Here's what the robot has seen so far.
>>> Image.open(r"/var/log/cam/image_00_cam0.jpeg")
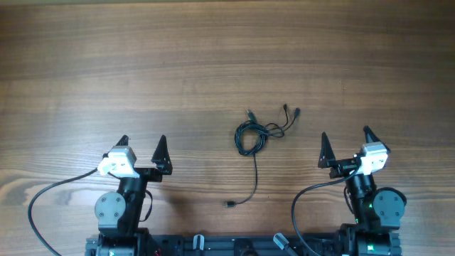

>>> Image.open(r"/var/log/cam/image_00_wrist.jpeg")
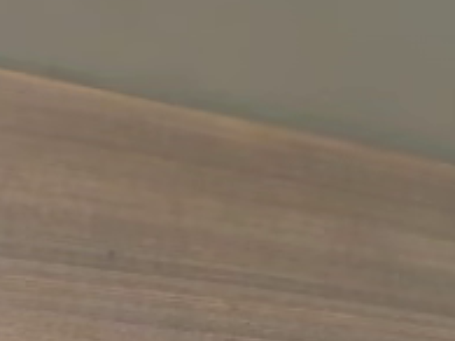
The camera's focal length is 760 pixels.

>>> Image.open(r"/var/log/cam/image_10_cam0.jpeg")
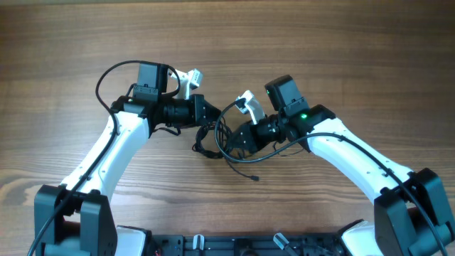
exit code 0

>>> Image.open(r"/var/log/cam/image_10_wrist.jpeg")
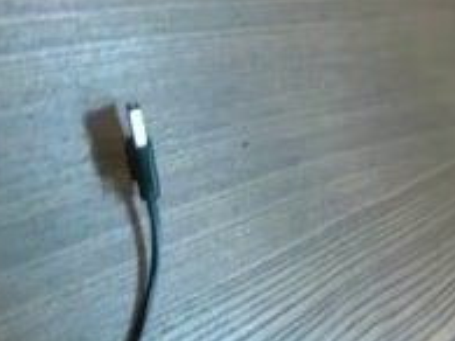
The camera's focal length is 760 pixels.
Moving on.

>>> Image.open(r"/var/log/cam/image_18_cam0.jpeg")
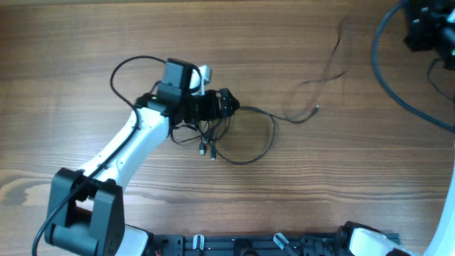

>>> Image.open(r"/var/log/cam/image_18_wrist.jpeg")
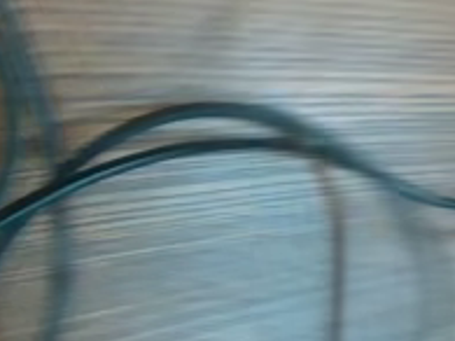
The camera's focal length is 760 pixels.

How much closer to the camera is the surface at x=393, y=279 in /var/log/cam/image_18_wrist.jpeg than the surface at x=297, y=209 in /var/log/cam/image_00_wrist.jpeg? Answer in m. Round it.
0.26
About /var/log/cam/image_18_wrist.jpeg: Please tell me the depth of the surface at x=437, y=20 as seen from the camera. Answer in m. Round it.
0.27
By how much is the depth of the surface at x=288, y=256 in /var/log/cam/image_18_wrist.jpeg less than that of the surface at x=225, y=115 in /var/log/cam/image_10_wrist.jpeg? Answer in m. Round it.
0.07
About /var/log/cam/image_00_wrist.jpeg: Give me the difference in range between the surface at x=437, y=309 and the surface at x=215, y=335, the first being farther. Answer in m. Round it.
0.07
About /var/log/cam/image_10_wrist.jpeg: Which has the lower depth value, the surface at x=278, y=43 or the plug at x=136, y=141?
plug at x=136, y=141
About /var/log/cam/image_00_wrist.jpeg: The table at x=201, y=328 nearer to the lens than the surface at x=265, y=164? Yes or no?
yes
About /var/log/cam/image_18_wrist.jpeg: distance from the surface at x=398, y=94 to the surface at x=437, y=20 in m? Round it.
0.03
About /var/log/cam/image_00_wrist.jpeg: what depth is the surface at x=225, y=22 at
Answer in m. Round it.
0.61
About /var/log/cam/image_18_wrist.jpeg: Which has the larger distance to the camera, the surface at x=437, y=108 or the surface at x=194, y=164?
surface at x=437, y=108
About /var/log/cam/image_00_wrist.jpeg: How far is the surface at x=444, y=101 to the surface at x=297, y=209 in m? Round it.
0.20
